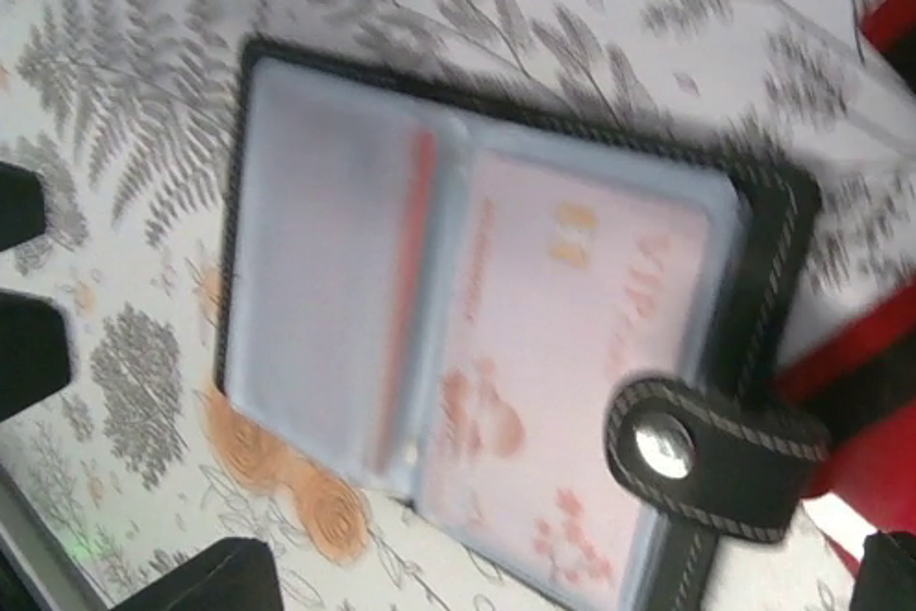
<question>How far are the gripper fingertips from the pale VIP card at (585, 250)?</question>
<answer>7.5 centimetres</answer>
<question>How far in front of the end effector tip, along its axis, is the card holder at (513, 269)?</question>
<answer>8.0 centimetres</answer>
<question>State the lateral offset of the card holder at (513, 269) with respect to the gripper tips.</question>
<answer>1.4 centimetres left</answer>
